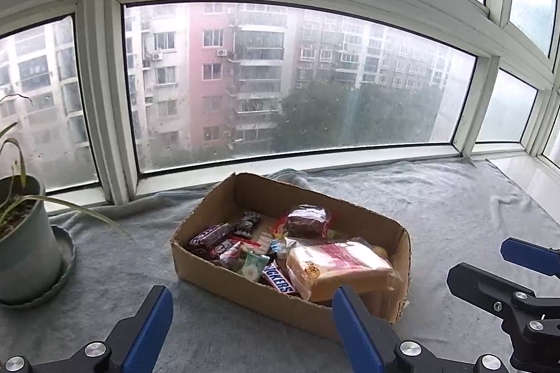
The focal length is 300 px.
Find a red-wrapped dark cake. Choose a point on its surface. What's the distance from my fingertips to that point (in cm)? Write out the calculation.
Where the fingertips would meet: at (252, 290), depth ≈ 13.1 cm
Red-wrapped dark cake: at (307, 220), depth ≈ 37.8 cm
Forward = object depth - fingertip depth = 37.8 - 13.1 = 24.7 cm
Right of the fingertips ≈ 7.1 cm
Down from the fingertips ≈ -2.5 cm
Straight-line distance = √(forward² + right² + down²) = √(24.7² + 7.1² + (-2.5)²) = 25.8 cm
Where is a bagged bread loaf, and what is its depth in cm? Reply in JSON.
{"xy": [338, 271], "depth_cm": 29.0}
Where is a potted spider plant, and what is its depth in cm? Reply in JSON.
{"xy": [13, 243], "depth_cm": 23.4}
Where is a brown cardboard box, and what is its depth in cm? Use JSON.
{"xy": [396, 251], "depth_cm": 36.5}
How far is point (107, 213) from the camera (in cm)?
42.1
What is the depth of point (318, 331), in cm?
29.2
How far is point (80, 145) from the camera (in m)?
0.408
